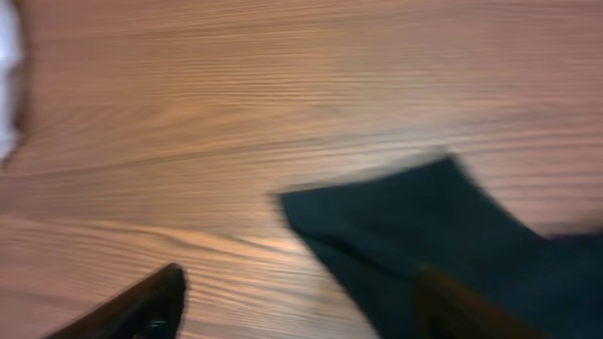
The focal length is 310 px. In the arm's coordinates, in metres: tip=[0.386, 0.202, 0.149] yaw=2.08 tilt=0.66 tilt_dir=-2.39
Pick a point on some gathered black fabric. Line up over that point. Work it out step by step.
Gathered black fabric: at (400, 221)
Where the gripper would land: (335, 251)
Gap right in the image ≈ 0.052 m
Gap up in the image ≈ 0.024 m
Image right, in the arm's axes = (cos(yaw), sin(yaw)) = (cos(2.08), sin(2.08)) = (-0.487, 0.873)
Image up, in the arm's axes = (-sin(yaw), cos(yaw)) = (-0.873, -0.487)
Move = gap right * image right + gap up * image up = 0.052 * (-0.487, 0.873) + 0.024 * (-0.873, -0.487) = (-0.046, 0.034) m
Target = tip + move = (0.386, 0.202) + (-0.046, 0.034) = (0.340, 0.236) m
Distance to move = sqrt((-0.046)^2 + 0.034^2) = 0.057 m
Lined up before the move (within 0.02 m)? 0.057 >= 0.02, so no
